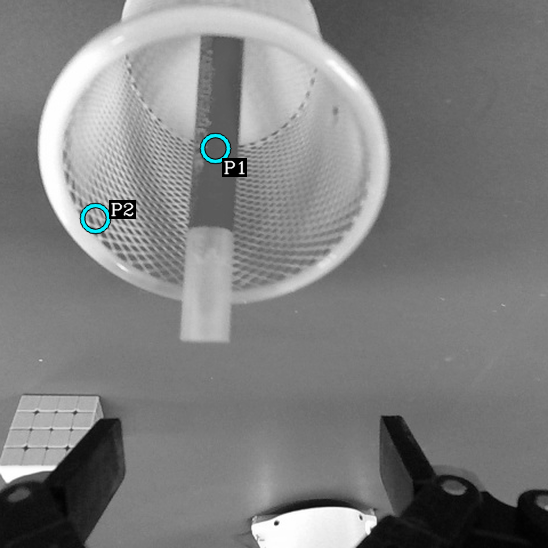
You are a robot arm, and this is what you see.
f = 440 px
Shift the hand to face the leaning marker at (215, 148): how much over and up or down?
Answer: Left by 9 mm; up by 104 mm
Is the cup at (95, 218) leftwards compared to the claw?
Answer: Yes
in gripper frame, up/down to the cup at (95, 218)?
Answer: Up by 83 mm
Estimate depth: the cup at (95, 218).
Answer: Approx. 128 mm
